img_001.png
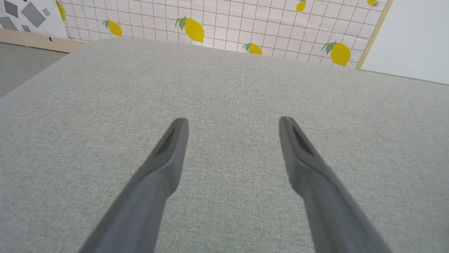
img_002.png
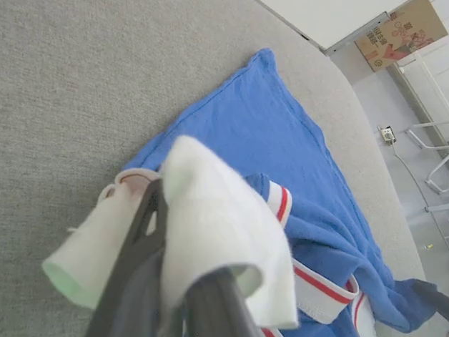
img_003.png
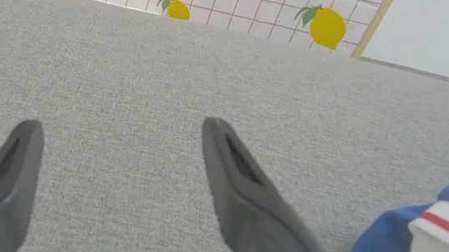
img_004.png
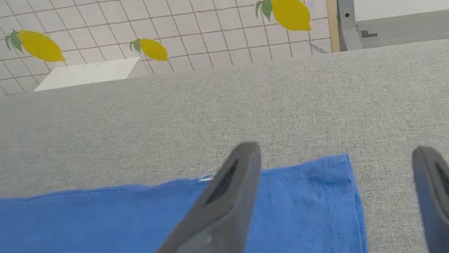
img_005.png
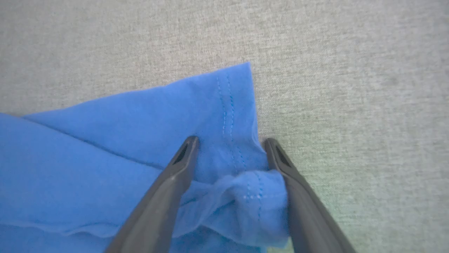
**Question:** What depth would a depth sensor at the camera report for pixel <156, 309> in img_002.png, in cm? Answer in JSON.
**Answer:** {"answer_cm": 6.6}

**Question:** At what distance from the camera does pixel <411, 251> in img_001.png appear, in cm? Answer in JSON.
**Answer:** {"answer_cm": 17.7}

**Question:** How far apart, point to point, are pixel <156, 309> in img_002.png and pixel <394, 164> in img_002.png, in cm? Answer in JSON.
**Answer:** {"answer_cm": 261.6}

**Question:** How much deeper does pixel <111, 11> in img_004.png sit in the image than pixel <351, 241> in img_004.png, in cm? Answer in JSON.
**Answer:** {"answer_cm": 73.0}

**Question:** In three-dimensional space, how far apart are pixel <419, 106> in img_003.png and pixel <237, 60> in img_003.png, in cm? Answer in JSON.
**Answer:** {"answer_cm": 16.9}

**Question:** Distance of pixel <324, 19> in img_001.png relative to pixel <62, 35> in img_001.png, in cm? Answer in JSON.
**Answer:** {"answer_cm": 109.1}

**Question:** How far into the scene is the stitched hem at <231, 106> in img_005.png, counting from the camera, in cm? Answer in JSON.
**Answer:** {"answer_cm": 9.6}

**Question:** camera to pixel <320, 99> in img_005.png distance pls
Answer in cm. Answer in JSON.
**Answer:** {"answer_cm": 9.3}

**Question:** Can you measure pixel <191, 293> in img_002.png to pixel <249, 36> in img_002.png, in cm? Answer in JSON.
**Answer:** {"answer_cm": 37.6}

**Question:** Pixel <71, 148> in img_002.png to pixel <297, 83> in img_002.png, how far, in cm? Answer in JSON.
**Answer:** {"answer_cm": 34.4}

